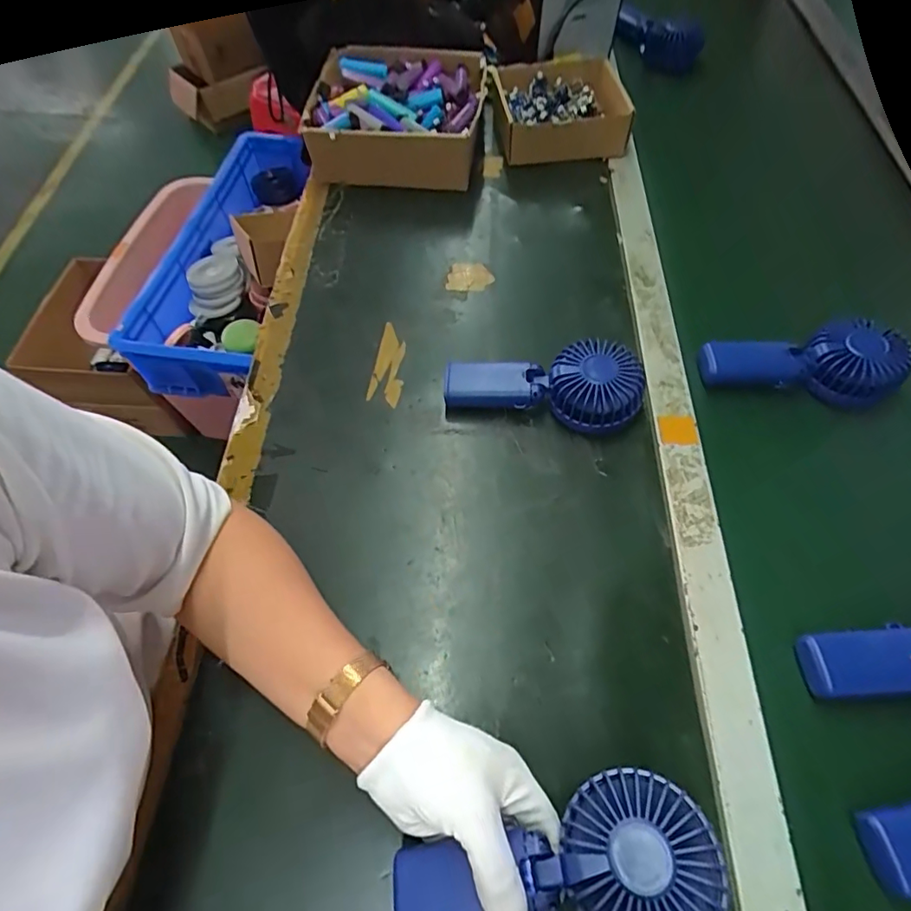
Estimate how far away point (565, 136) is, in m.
0.674
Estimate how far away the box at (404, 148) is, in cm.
69.1
